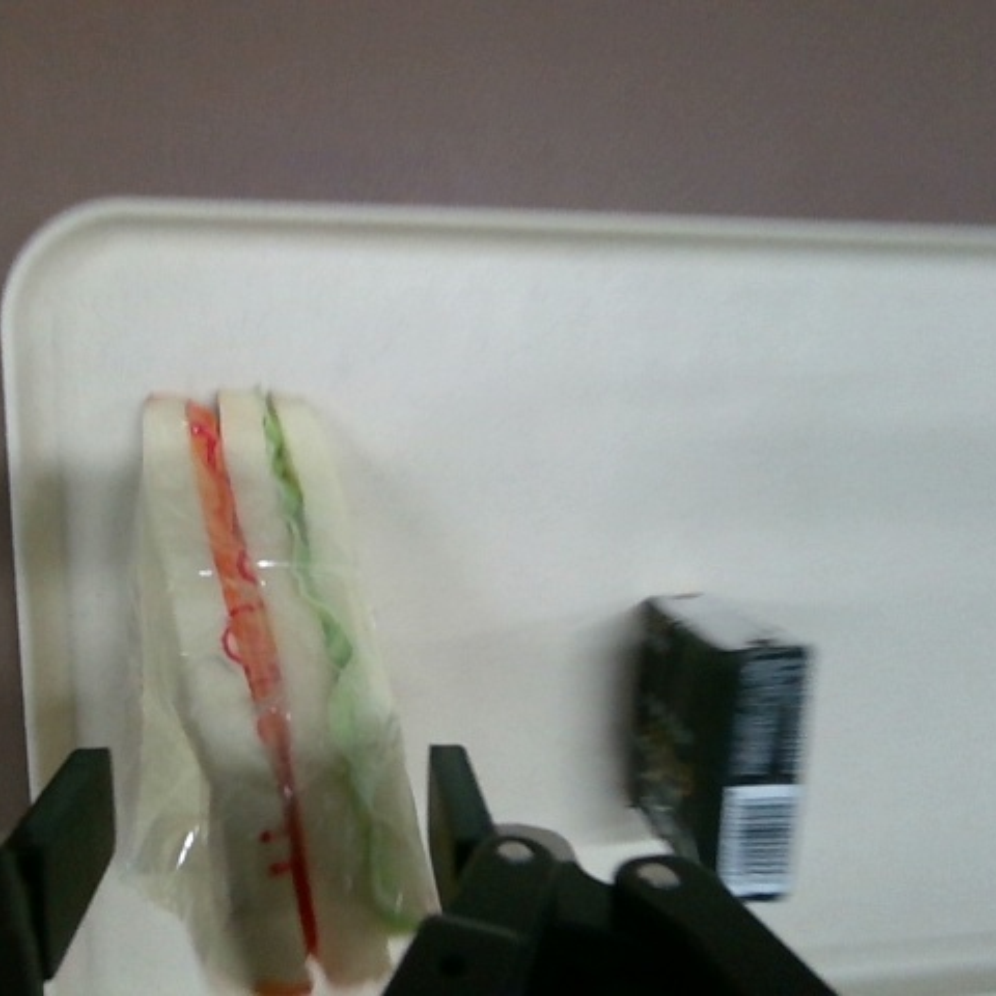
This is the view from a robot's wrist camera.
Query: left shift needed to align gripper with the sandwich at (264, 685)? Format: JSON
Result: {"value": true}
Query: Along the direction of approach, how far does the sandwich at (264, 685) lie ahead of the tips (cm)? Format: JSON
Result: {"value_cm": 1.6}
